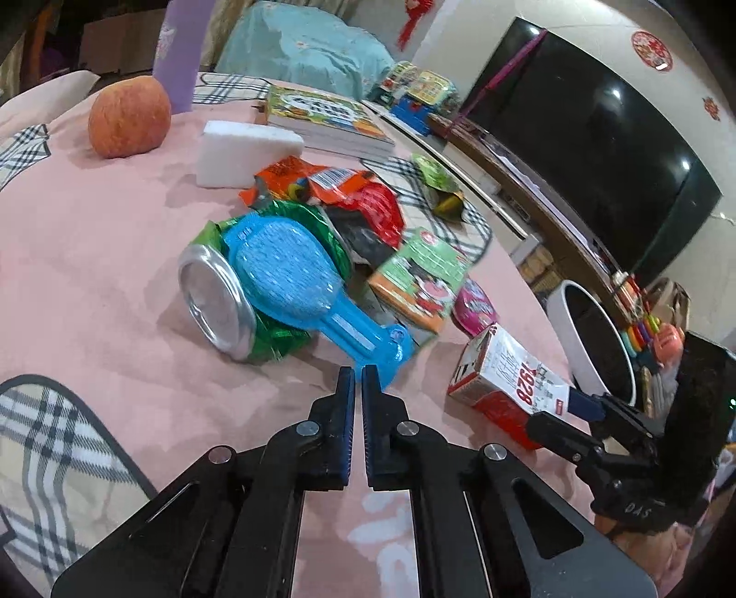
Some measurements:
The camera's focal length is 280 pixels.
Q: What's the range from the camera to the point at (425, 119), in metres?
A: Somewhere near 1.102 metres.
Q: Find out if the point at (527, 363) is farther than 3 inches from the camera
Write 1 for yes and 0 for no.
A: 1
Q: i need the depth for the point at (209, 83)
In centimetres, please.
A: About 33.6 centimetres.
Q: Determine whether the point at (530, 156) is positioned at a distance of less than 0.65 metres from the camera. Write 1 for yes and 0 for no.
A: 0
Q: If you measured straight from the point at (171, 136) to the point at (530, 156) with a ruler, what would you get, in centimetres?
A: Around 131.7 centimetres.
